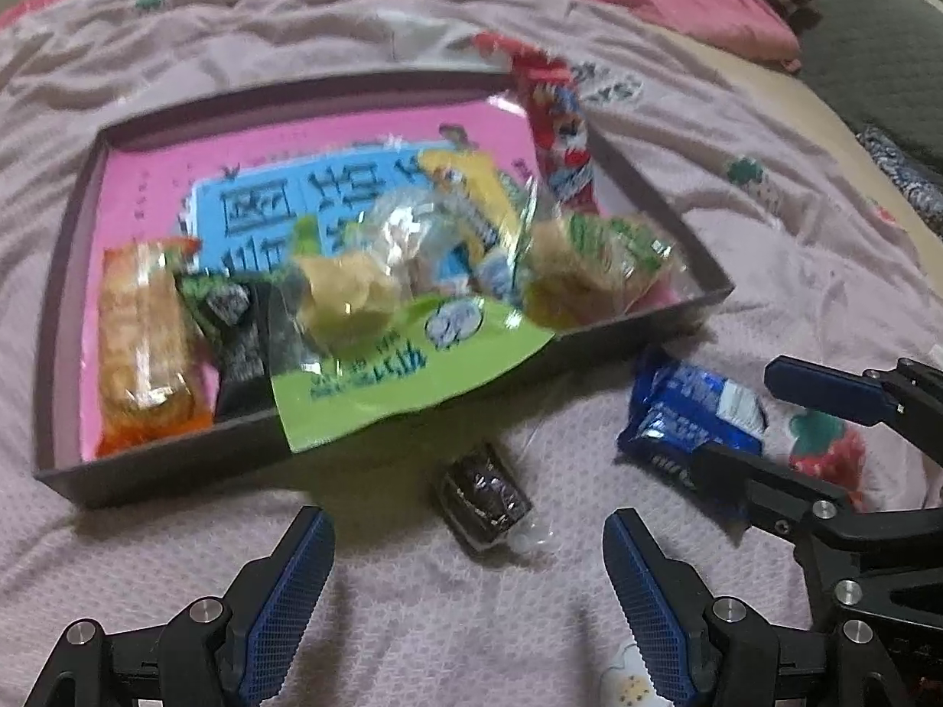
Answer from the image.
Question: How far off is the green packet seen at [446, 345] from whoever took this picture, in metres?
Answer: 0.143 metres, roughly.

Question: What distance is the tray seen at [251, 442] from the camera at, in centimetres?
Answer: The depth is 13.2 centimetres.

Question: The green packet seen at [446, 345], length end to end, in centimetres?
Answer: close to 7.9 centimetres

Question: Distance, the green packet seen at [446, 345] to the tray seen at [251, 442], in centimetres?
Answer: About 6.7 centimetres.

